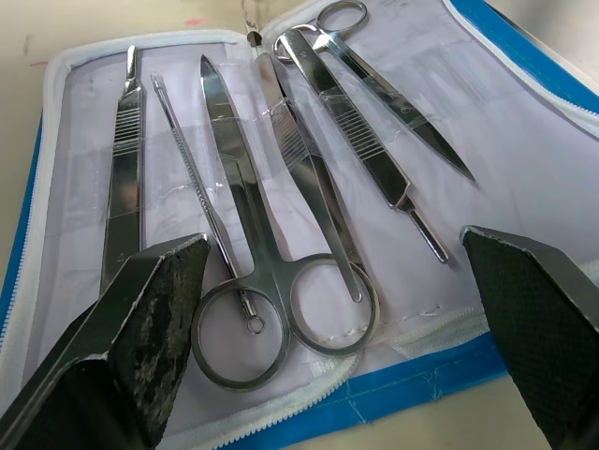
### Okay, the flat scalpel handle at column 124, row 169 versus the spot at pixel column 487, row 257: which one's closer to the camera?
spot at pixel column 487, row 257

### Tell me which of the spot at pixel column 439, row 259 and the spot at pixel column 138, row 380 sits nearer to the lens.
spot at pixel column 138, row 380

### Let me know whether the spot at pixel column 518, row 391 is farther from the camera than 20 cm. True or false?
false

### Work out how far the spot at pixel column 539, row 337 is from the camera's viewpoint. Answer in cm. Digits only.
6.7

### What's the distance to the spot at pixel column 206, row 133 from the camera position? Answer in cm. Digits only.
12.6

